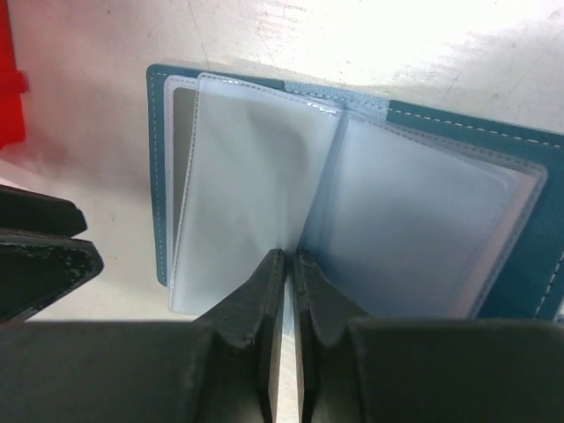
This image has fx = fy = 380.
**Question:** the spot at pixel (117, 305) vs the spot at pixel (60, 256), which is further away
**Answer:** The more distant is the spot at pixel (117, 305).

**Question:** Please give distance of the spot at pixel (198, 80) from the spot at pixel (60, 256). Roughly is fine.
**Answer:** Estimated: 8 centimeters.

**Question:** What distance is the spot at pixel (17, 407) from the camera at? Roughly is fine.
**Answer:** 3 centimeters or so.

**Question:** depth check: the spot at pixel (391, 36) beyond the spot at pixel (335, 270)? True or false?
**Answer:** false

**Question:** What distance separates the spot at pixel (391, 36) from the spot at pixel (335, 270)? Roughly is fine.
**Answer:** It's about 8 centimeters.

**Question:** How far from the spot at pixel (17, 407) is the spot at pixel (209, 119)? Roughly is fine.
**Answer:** Looks like 13 centimeters.

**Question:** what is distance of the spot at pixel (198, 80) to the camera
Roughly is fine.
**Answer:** It's about 15 centimeters away.

